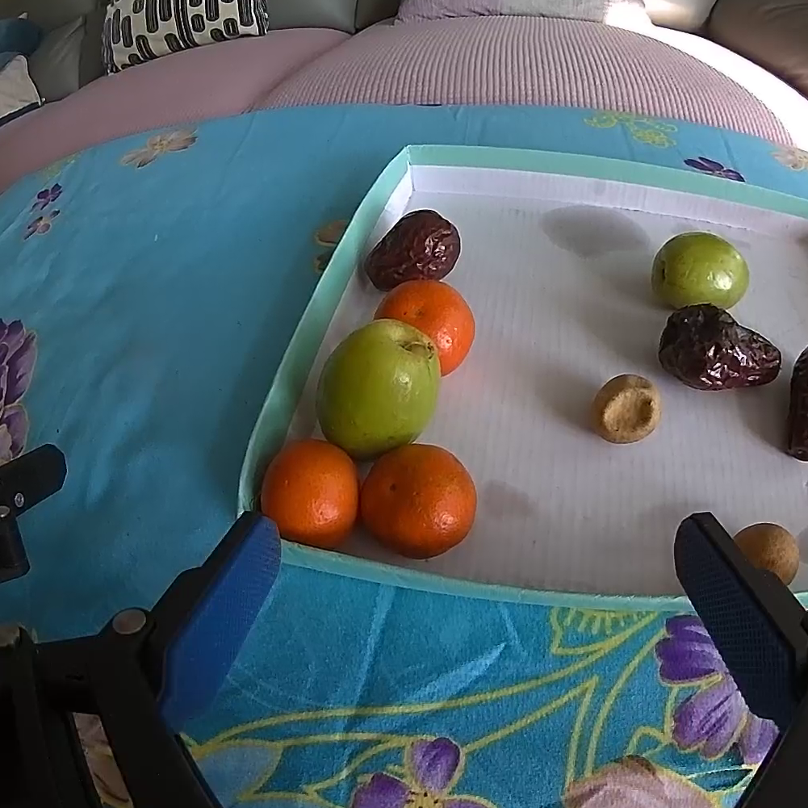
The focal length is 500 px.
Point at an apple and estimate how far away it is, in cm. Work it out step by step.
Position in the image: (378, 386)
Edge pixels: (329, 356), (429, 422)
Size in pixels = sqrt((429 - 329)^2 + (422 - 356)^2) = 120 px
Physical size ≈ 3.8 cm
Distance = focal length * physical size / size in pixels = 500 * 3.8 / 120 = 15.8 cm
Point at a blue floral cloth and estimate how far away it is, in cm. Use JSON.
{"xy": [137, 274], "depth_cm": 25.5}
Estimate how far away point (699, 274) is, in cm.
19.6
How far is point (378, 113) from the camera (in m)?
0.38
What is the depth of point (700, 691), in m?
0.12
